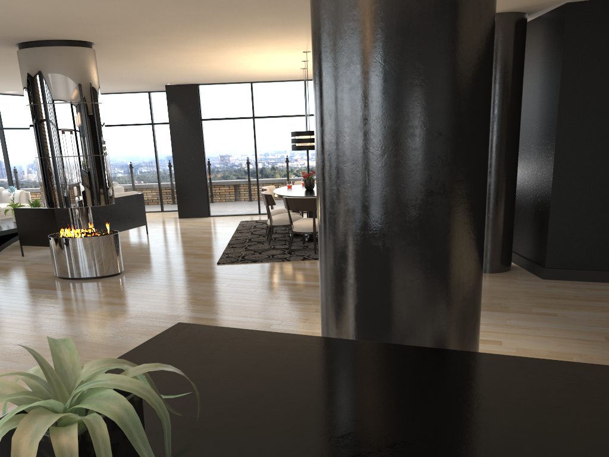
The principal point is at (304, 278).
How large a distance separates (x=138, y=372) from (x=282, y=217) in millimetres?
7267

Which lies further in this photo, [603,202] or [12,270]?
[12,270]

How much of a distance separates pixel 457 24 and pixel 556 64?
383cm

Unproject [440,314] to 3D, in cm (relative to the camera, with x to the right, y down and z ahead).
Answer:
(63, 16, 243)

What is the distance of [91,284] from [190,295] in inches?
57.7

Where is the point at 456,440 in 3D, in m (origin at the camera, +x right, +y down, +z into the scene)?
(0.27, 0.28, 0.92)

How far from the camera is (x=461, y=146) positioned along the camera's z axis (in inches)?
89.8

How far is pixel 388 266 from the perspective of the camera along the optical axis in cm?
231

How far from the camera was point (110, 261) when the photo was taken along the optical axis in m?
6.52

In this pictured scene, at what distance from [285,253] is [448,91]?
5372 mm

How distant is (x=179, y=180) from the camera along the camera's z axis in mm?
11181

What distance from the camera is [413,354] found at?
1278mm

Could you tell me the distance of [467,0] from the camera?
2.13 m

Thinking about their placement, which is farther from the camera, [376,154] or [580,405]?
[376,154]

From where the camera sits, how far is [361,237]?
90.1 inches

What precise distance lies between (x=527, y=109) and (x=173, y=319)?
177 inches

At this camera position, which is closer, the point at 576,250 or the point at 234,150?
the point at 576,250

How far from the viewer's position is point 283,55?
7477 mm

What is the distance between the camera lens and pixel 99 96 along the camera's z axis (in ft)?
20.2

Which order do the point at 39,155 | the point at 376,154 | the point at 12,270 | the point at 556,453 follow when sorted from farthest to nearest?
1. the point at 12,270
2. the point at 39,155
3. the point at 376,154
4. the point at 556,453

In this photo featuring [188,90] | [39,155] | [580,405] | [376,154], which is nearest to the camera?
[580,405]

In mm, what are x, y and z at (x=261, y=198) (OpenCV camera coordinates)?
(-938, -1747, 11415)

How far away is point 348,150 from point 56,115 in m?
4.99
